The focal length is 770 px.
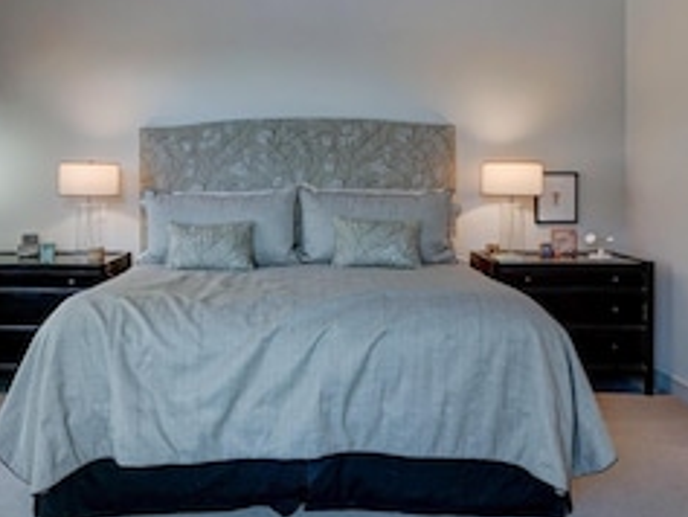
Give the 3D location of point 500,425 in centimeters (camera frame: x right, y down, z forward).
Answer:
(59, 62, 306)

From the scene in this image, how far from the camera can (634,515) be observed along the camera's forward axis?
10.5 feet

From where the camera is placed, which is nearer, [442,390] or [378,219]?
[442,390]

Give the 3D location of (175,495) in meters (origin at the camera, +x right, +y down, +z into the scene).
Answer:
(-0.67, 0.90, 3.07)

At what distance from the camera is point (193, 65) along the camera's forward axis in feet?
16.2

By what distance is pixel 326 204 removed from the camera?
4.63 metres

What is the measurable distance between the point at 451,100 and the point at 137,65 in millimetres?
2111

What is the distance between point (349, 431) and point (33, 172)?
3.10m

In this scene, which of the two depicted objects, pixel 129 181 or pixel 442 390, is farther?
pixel 129 181

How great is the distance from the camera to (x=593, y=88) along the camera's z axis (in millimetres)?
5127

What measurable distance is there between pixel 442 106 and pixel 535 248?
113 centimetres

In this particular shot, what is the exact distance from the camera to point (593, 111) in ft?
16.9

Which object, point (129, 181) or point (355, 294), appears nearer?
point (355, 294)

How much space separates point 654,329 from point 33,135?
164 inches

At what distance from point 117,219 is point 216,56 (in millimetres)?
1277

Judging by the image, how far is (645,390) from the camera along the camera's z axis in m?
4.84

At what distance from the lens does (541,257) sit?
15.9 ft

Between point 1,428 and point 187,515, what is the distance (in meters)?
0.81

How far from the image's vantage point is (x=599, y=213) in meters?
5.24

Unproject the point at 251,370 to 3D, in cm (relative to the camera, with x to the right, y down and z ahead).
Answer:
(-37, 41, 299)

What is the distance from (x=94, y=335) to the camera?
2966mm
